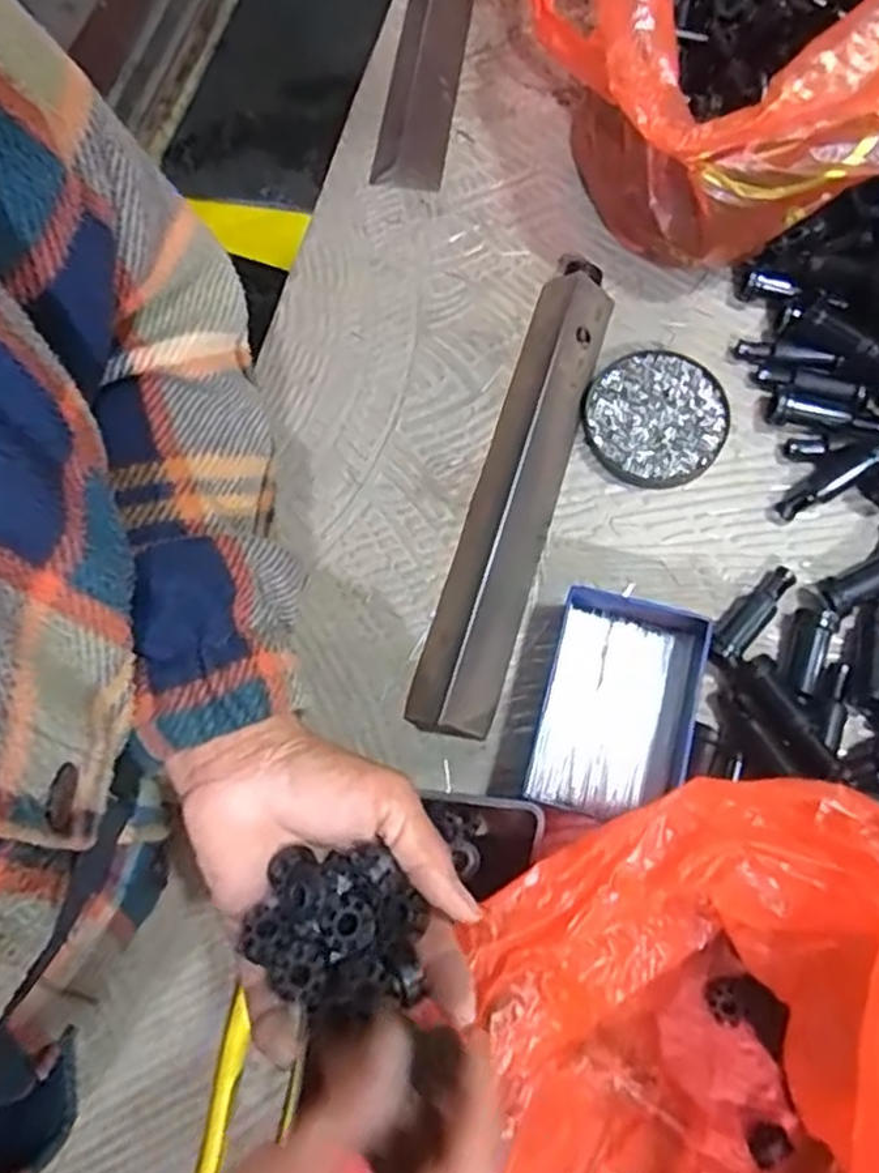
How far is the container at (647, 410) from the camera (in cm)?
47.7
